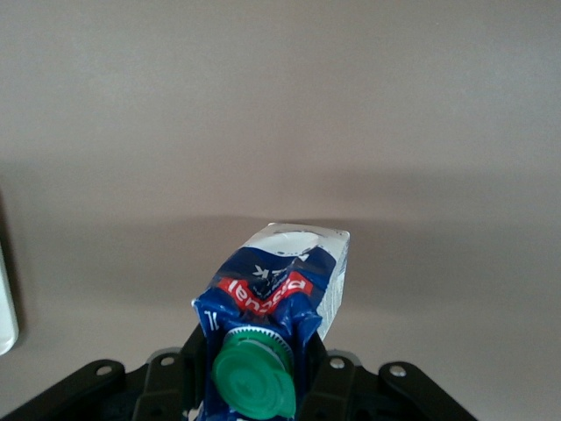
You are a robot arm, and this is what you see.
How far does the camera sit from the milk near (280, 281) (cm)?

14.9

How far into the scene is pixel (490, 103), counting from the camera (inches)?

12.9

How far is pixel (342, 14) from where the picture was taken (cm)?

30.6

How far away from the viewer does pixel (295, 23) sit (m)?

0.308

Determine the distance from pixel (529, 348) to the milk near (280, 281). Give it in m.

0.415

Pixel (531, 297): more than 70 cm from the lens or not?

nope

